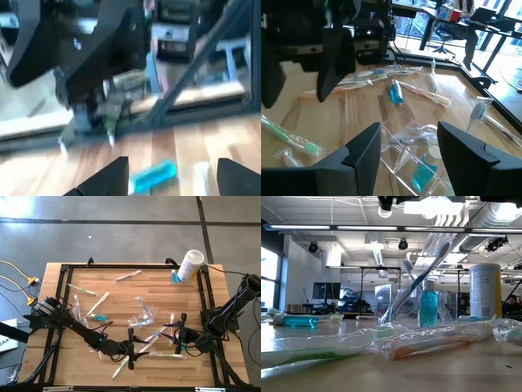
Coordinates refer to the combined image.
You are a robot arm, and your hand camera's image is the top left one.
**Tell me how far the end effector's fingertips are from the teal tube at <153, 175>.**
10.3 in

